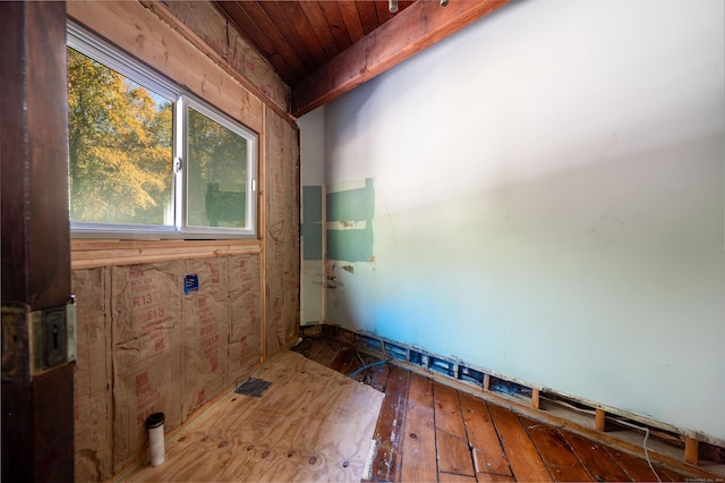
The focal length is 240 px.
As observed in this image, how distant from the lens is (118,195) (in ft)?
4.10

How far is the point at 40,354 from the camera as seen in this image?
44 cm

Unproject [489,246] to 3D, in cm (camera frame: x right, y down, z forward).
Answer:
(96, 4, 181)

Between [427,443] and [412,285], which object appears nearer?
[427,443]

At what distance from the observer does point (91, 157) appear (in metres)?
1.15

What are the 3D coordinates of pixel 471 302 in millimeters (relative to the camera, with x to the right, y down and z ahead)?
(863, 479, 1893)

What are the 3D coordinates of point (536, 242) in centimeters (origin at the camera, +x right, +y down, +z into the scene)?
(119, 0, 164)

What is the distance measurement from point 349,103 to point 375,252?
166 cm

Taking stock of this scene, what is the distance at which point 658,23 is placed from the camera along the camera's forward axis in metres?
1.28

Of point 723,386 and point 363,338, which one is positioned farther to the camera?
point 363,338

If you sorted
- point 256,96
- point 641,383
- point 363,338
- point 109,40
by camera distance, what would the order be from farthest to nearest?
point 363,338 > point 256,96 > point 641,383 > point 109,40

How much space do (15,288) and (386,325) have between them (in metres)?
2.28

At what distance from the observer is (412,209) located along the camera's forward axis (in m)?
2.20

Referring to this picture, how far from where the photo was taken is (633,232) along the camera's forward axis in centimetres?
136

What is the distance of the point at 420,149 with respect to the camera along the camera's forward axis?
2.13 meters

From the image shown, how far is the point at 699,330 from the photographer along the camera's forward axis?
4.06 feet

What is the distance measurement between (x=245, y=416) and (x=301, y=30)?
2909 mm

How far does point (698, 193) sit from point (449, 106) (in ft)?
5.00

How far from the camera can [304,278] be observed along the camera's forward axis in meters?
2.84

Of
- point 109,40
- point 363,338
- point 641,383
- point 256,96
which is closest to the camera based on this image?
point 109,40

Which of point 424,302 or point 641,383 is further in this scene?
point 424,302

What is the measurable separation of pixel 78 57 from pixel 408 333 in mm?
2690

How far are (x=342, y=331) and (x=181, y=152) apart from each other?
2.22 m
